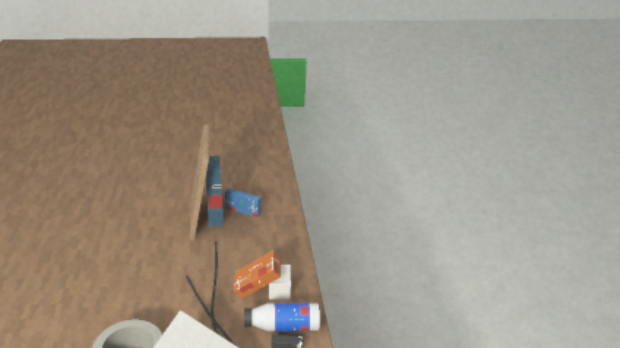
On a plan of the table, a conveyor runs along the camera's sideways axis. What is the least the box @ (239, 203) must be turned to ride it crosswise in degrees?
71
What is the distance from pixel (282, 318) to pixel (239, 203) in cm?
35.7
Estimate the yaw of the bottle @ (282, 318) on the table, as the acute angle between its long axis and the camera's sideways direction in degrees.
4
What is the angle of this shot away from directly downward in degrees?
59
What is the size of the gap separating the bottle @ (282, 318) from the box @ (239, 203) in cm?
28.9
